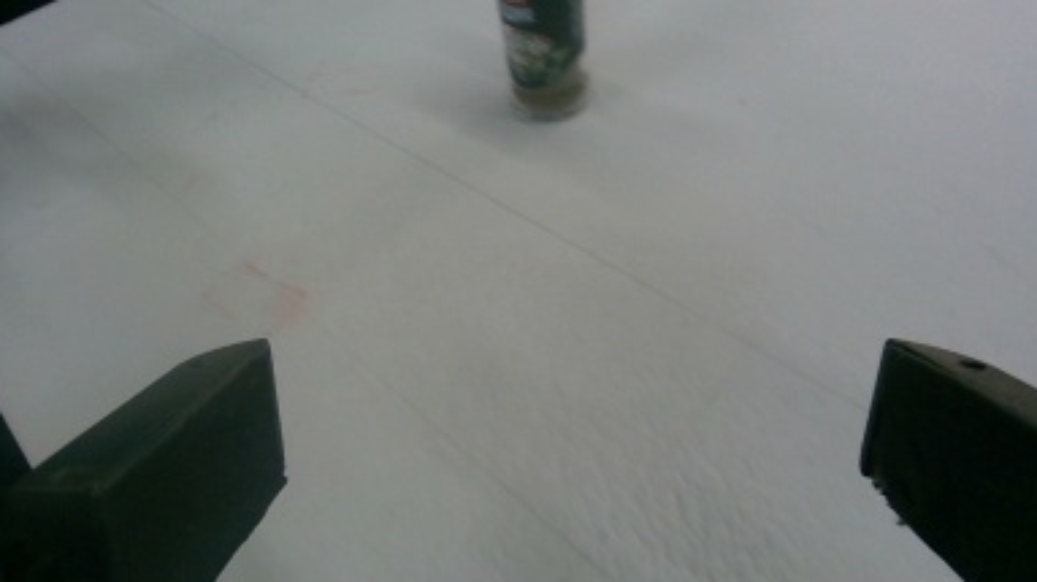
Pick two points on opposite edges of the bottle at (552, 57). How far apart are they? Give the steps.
Actual span ≈ 3.3 cm
Opposite edges: (507, 60), (580, 56)
Span in pixels = √((580 - 507)² + (60 - 56)²) = 73 px
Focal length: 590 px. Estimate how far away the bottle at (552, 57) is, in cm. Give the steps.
Distance = focal length × actual span / span in pixels = 590 × 3.3 / 73 = 26.7 cm
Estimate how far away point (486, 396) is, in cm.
21.0
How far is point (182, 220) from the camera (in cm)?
28.4
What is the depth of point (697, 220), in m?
0.242
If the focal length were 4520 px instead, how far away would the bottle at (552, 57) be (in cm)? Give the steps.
Distance = focal length × actual span / span in pixels = 4520 × 3.3 / 73 = 204.3 cm
